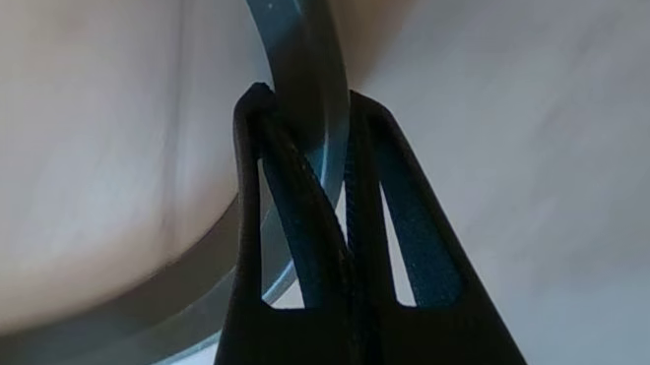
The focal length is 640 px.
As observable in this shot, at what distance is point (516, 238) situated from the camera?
7.28 inches

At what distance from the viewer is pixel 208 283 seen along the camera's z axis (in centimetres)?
17.1

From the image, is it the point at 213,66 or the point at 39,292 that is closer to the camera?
the point at 213,66

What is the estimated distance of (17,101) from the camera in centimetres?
11.9

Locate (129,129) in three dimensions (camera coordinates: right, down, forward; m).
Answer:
(-0.042, -0.011, 0.131)

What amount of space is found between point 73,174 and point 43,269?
41mm

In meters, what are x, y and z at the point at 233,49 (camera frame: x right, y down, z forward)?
(-0.018, -0.027, 0.123)

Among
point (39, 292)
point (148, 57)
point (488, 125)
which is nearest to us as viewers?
point (148, 57)

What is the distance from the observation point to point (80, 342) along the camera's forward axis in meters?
0.18

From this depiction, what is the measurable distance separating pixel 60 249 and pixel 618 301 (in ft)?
0.59

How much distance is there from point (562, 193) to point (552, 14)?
59mm

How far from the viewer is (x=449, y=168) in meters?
0.15

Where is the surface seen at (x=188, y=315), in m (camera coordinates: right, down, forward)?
(-0.038, 0.037, 0.177)

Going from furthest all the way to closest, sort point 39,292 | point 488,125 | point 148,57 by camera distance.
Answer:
point 39,292, point 488,125, point 148,57

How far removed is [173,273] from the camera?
17.1 cm

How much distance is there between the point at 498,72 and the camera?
13.5 cm

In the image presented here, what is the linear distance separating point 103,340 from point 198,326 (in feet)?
0.10

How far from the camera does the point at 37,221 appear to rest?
14.7 centimetres

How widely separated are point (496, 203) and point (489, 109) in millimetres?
36

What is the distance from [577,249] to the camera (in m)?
0.20

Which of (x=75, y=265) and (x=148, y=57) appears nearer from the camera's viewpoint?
(x=148, y=57)

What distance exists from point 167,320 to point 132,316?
1.1 centimetres
